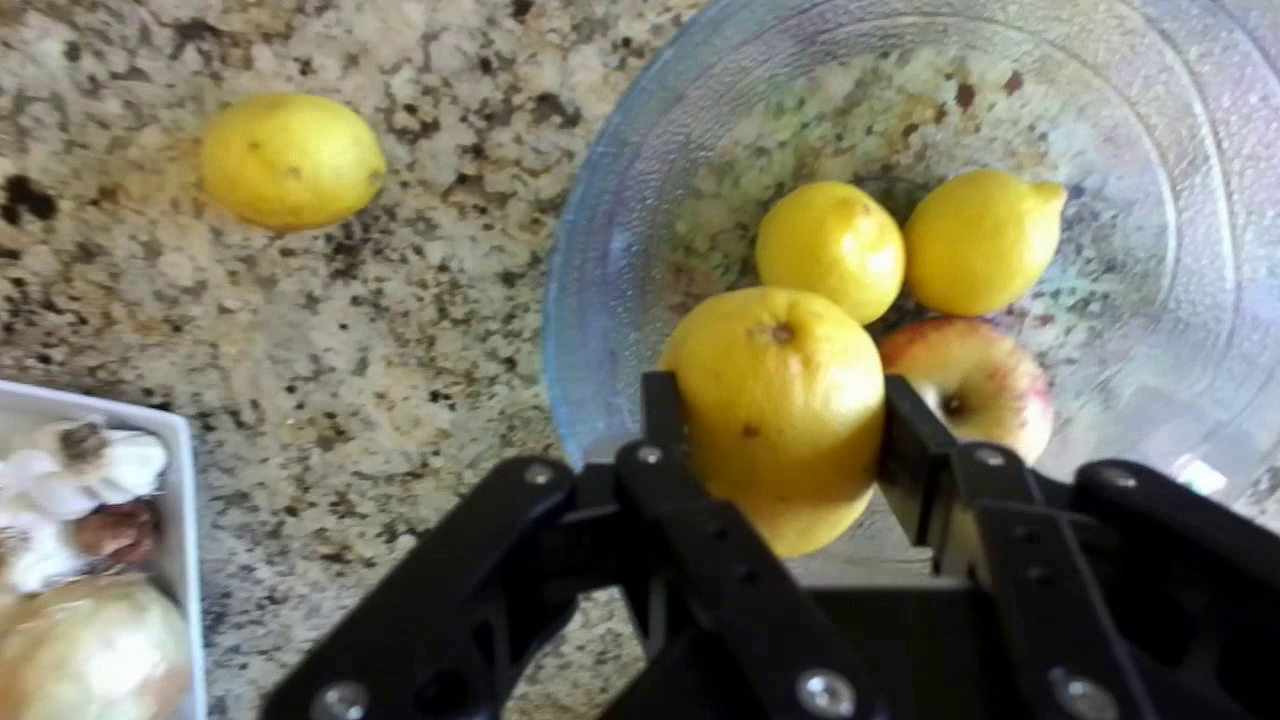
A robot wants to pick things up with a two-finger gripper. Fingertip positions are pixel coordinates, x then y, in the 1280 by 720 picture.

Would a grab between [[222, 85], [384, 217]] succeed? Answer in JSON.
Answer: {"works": true}

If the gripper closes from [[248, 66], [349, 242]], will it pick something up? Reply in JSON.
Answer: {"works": true}

